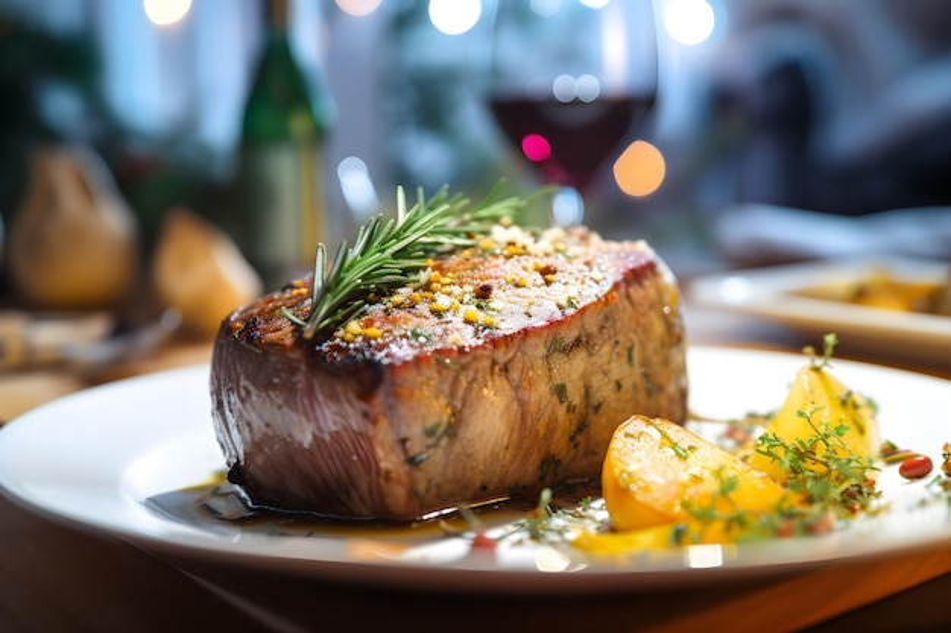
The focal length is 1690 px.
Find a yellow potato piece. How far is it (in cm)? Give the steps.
Location: (679, 480)
Edges: (605, 465), (789, 500)
Apparent span = √((789 - 605)² + (500 - 465)²) = 187 px
True span ≈ 4.7 cm
Distance = focal length × true span / apparent span = 1690 × 4.7 / 187 = 42.5 cm
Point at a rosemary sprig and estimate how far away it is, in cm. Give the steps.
Location: (395, 252)
Edges: (286, 316), (499, 188)
Apparent span = √((499 - 286)² + (316 - 188)²) = 249 px
True span ≈ 7.3 cm
Distance = focal length × true span / apparent span = 1690 × 7.3 / 249 = 49.5 cm
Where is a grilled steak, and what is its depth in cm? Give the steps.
Location: (453, 381)
Edges: (221, 440), (681, 322)
Apparent span = √((681 - 221)² + (440 - 322)²) = 475 px
True span ≈ 13.1 cm
Distance = focal length × true span / apparent span = 1690 × 13.1 / 475 = 46.6 cm
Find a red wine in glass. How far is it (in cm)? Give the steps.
Location: (568, 132)
Edges: (506, 135), (646, 116)
Apparent span = √((646 - 506)² + (135 - 116)²) = 141 px
True span ≈ 5.9 cm
Distance = focal length × true span / apparent span = 1690 × 5.9 / 141 = 70.7 cm
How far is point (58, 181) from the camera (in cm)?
82.6
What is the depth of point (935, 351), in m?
0.630
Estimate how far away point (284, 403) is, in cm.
45.5
